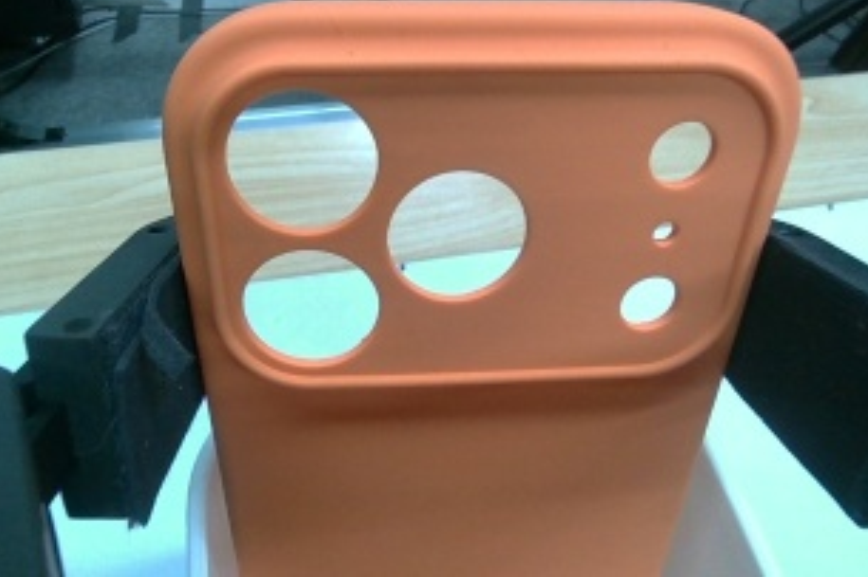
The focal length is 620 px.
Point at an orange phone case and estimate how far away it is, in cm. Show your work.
Position in the image: (476, 450)
Endpoints: (189, 288), (747, 288)
Span in the image = 747 − 189 = 558 px
Physical span ≈ 7.4 cm
Depth = focal length × physical span / span in the image = 620 × 7.4 / 558 = 8.2 cm
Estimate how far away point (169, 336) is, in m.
0.08
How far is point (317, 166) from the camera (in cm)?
30.1
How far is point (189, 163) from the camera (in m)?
0.07
